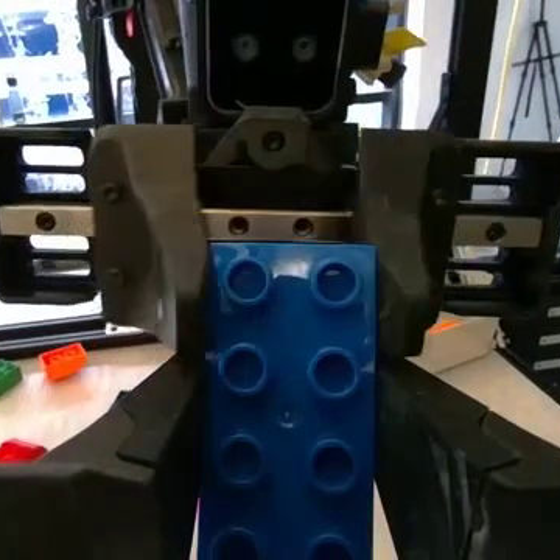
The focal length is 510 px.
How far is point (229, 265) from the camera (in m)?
0.091
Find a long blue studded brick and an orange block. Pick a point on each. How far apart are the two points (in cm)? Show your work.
Long blue studded brick: at (291, 301), depth: about 9.0 cm
Orange block: at (64, 360), depth: about 57.5 cm
Difference in the image plane: about 21.0 cm
Depth difference = 57.5 - 9.0 = 48.5 cm
Distance = sqrt(difference in the image plane^2 + depth difference^2) = sqrt(21.0^2 + 48.5^2) = 52.9 cm
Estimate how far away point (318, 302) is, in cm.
8.9
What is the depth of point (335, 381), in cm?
8.9
